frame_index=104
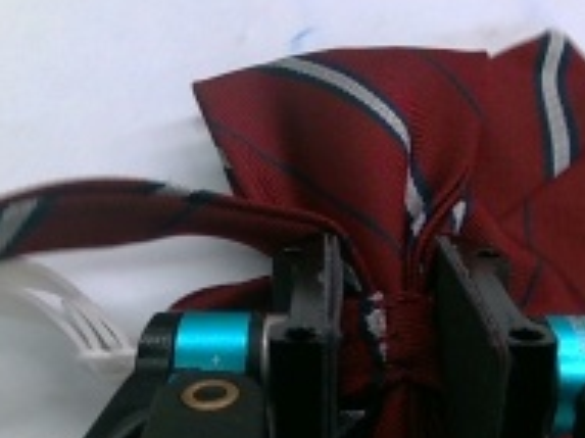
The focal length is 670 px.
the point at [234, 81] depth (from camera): 0.120 meters.
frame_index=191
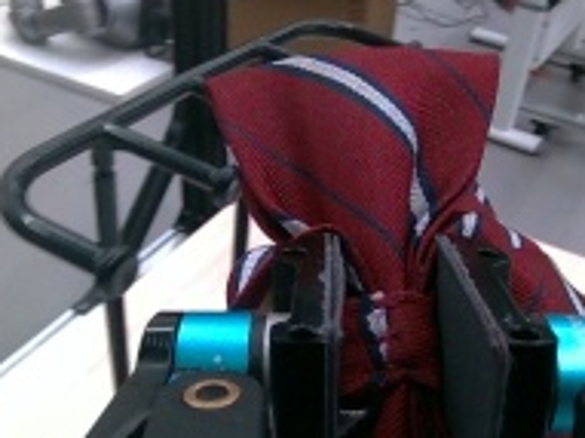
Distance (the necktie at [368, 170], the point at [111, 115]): 0.128 meters.
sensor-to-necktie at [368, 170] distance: 0.109 meters.
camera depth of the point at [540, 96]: 2.179 meters.
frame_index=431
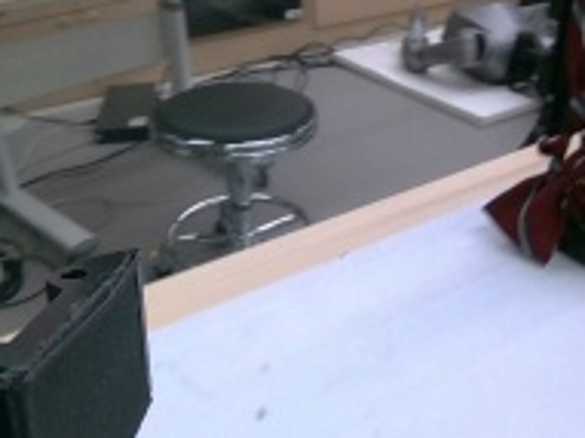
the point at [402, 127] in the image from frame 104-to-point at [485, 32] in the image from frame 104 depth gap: 0.054 meters.
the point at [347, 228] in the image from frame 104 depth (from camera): 0.101 meters.
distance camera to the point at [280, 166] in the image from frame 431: 1.937 meters.
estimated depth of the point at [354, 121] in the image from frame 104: 0.106 meters.
